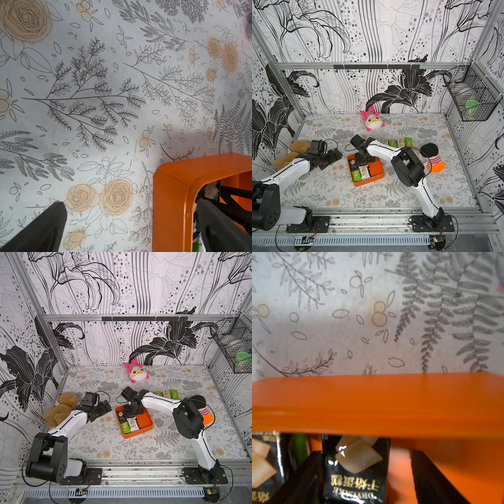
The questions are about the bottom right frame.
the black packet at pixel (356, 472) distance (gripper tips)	1.1 cm
